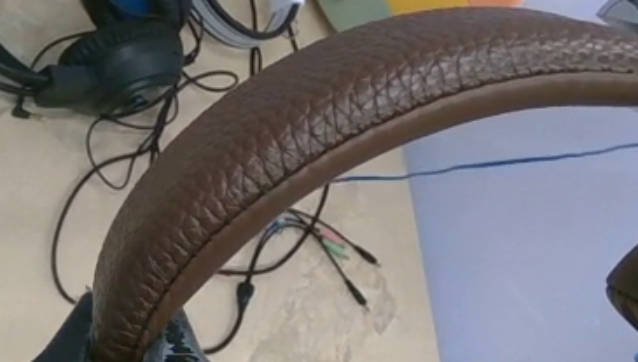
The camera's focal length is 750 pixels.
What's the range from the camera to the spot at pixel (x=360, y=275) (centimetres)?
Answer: 87 cm
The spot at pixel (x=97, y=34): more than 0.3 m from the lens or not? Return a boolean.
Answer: true
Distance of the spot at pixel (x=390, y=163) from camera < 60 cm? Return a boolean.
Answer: false
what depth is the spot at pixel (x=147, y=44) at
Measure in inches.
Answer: 22 in
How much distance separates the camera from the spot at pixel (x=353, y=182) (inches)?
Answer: 35 in
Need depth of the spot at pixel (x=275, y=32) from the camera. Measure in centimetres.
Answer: 76 cm
